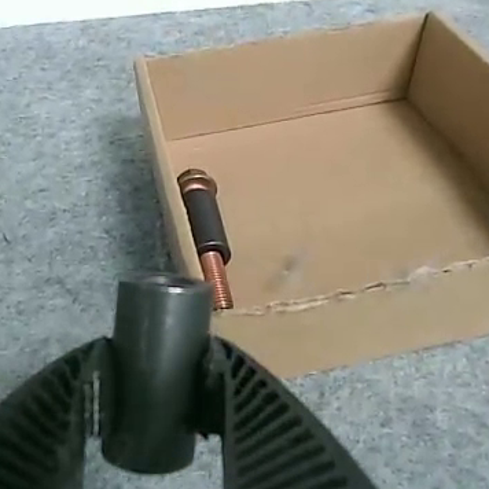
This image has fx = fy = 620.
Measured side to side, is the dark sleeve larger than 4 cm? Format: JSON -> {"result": false}
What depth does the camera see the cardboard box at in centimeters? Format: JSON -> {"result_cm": 20.0}
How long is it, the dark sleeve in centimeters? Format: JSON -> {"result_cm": 3.6}
